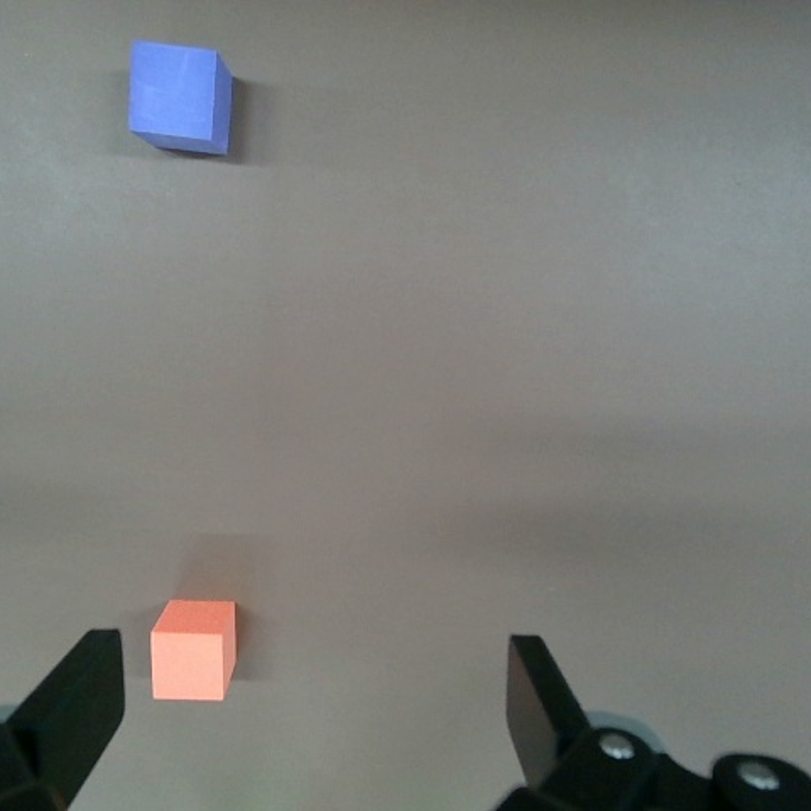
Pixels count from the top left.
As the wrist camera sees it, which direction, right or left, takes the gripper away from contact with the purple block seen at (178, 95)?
right
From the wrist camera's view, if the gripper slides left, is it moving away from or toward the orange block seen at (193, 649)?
toward
